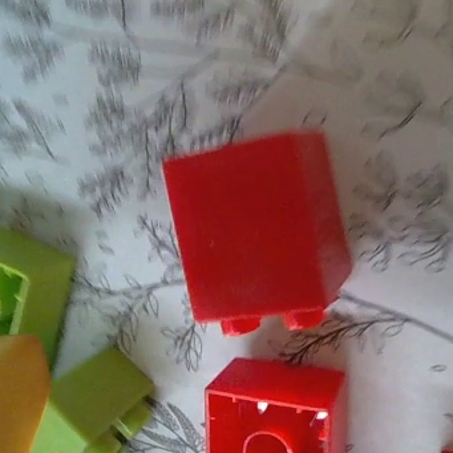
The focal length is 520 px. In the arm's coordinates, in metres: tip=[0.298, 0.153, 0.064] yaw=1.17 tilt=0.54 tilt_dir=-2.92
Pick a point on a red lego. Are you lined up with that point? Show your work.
Red lego: pixel (255, 229)
Spot straight below the gripper: (317, 321)
Gap right in the picture ≈ -0.012 m
Gap up in the picture ≈ 0.020 m
Picture right, in the arm's axes = (cos(yaw), sin(yaw)) = (cos(1.17), sin(1.17)) = (0.390, 0.921)
Picture up, in the arm's axes = (-sin(yaw), cos(yaw)) = (-0.921, 0.390)
Move = gap right * picture right + gap up * picture up = -0.012 * (0.390, 0.921) + 0.020 * (-0.921, 0.390) = (-0.023, -0.003) m
Goal = tip + move = (0.298, 0.153) + (-0.023, -0.003) = (0.275, 0.150) m
Length of the move = sqrt((-0.023)^2 + (-0.003)^2) = 0.023 m
Lined up (within 0.02 m)? 0.023 >= 0.02, so no
